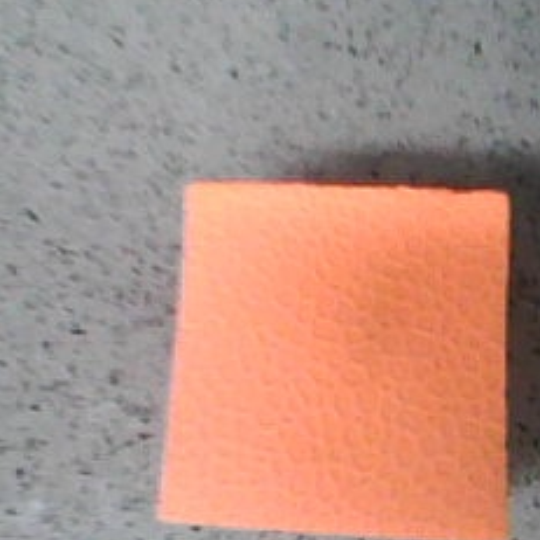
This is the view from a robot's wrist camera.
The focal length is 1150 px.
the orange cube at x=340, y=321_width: 5.7 cm
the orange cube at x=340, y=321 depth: 20.3 cm
